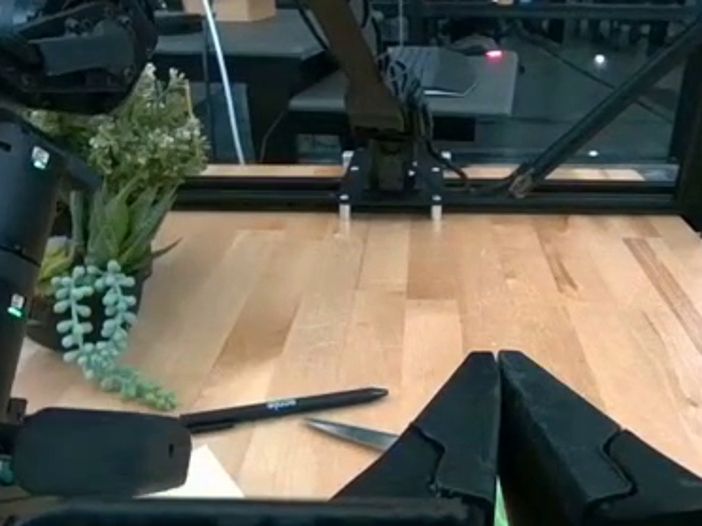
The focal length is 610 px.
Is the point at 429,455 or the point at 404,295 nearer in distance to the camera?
the point at 429,455

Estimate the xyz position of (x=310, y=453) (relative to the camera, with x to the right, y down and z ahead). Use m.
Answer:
(-0.024, 0.117, 0.381)

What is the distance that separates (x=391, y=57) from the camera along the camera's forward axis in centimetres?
63.1

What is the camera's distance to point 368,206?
71.9 centimetres

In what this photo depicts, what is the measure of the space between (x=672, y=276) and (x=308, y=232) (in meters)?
0.38

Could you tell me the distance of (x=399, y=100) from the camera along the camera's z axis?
0.65 meters

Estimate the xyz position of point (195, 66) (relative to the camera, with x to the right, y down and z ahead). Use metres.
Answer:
(-0.239, -0.307, 1.007)

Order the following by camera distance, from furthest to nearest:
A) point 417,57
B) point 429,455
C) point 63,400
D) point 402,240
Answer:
point 417,57, point 402,240, point 63,400, point 429,455

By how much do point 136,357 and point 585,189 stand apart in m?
0.53

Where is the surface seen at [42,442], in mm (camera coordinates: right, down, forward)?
(-97, 57, 209)

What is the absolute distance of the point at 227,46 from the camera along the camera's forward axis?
102.9 centimetres

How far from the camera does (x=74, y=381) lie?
464 millimetres

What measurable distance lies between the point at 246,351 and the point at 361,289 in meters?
0.13

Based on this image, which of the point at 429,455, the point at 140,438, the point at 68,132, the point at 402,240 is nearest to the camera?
the point at 429,455

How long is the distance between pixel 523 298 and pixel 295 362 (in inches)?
8.32

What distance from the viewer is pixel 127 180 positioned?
483 mm

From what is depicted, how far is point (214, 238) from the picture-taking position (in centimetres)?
67.8

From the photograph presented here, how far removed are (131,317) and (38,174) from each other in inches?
8.72

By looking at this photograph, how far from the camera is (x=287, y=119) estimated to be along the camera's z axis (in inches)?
40.20

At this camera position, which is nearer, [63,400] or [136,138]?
[63,400]

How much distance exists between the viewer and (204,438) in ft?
1.31

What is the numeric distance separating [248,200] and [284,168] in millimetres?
120
